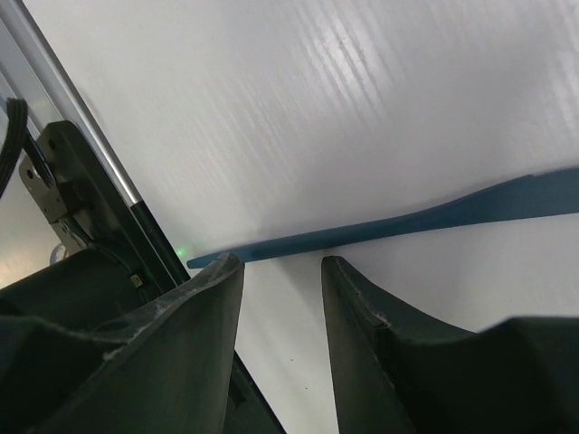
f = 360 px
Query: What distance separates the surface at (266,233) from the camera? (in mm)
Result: 162 mm.
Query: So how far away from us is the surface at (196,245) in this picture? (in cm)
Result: 18.7 cm.
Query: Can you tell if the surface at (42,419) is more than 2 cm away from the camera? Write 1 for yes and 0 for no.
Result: 1
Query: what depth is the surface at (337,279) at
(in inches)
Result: 4.3 in.
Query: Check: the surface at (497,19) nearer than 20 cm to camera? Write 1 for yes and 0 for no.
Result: 1
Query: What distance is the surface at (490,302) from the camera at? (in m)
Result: 0.124 m.
